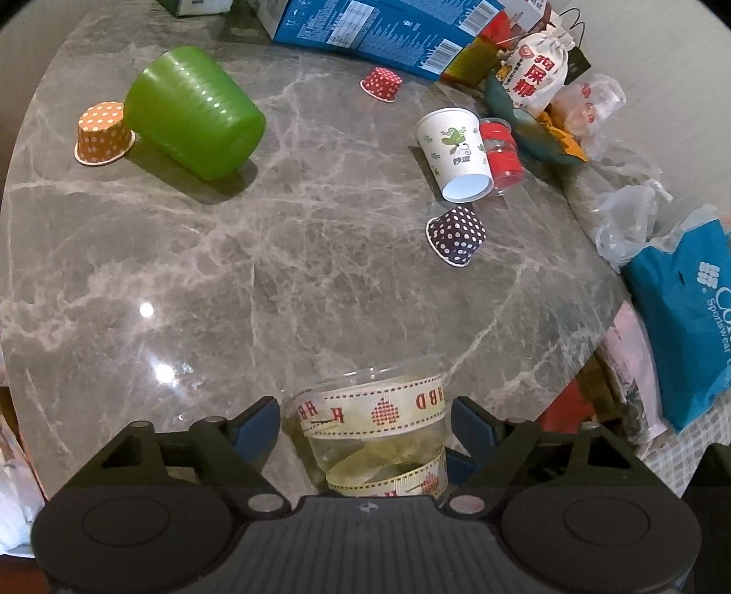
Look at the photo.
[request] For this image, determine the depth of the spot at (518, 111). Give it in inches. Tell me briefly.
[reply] 16.5 inches from the camera.
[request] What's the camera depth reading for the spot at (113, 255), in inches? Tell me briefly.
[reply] The spot at (113, 255) sits about 5.8 inches away.
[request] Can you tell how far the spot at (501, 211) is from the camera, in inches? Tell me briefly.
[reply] The depth is 14.1 inches.
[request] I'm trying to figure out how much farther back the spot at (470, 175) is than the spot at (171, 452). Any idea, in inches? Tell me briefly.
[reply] I'd say 7.4 inches.
